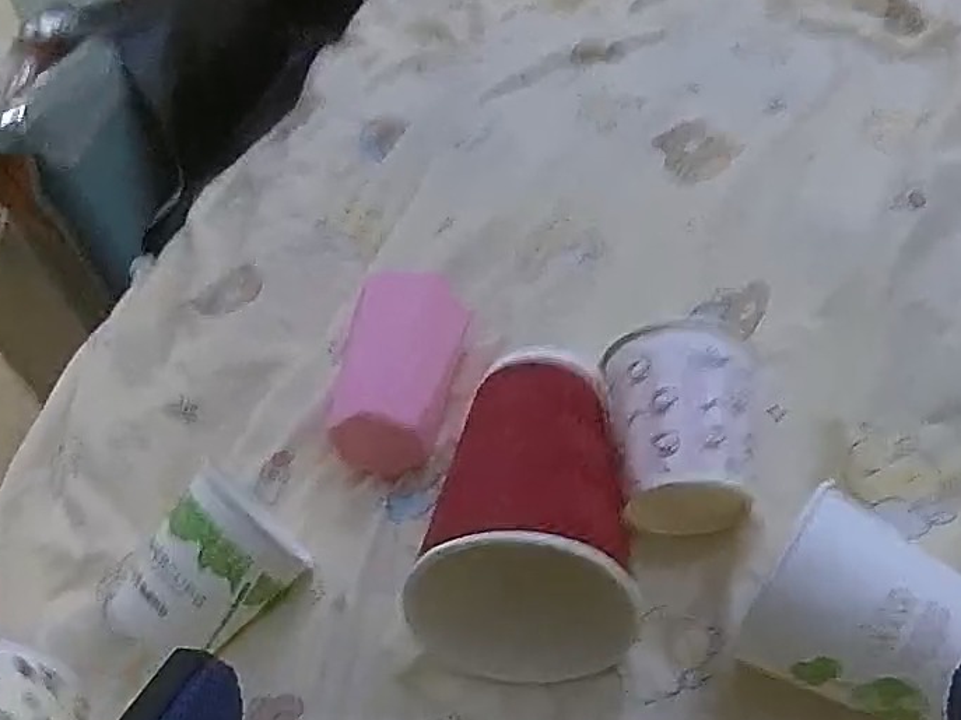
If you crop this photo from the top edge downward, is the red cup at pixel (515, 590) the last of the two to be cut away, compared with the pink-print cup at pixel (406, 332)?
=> yes
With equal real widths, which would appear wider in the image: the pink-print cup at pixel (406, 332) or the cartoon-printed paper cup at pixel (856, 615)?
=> the cartoon-printed paper cup
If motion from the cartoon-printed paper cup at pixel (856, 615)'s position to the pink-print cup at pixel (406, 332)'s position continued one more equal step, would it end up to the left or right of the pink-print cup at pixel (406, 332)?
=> left
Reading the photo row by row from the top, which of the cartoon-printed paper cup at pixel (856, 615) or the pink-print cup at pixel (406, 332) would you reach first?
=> the pink-print cup
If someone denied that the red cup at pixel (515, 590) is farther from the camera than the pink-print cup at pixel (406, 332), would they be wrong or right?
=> right
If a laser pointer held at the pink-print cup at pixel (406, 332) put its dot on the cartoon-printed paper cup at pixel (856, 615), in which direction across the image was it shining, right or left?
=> right
